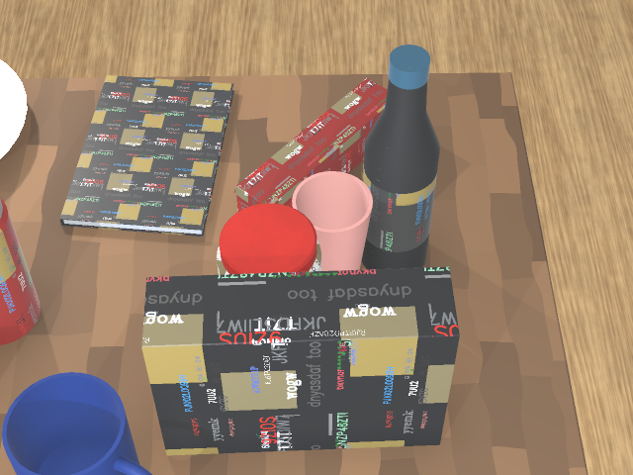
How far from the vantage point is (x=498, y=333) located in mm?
914

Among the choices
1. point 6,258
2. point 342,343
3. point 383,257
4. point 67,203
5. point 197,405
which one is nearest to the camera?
point 342,343

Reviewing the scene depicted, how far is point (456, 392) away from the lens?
878 mm

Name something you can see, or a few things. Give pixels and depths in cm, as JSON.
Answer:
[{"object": "box", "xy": [317, 148], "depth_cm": 98.1}, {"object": "bottle", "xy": [402, 166], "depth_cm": 83.8}]

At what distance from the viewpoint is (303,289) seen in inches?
29.58

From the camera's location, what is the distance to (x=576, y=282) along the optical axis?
2069 millimetres

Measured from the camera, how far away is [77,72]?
2441mm

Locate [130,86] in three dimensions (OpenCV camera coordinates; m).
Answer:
(-0.188, -0.152, 1.090)

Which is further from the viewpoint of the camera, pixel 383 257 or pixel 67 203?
pixel 67 203

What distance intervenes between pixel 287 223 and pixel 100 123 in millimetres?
332

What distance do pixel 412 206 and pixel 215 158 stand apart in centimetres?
23.8

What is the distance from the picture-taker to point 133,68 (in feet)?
8.036

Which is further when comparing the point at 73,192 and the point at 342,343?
the point at 73,192

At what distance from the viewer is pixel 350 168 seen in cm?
102.6

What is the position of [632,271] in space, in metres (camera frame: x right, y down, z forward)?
(0.610, 0.066, 2.085)

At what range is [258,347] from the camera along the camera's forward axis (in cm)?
72.9

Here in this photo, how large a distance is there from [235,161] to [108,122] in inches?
5.29

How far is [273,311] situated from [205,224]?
10.50 inches
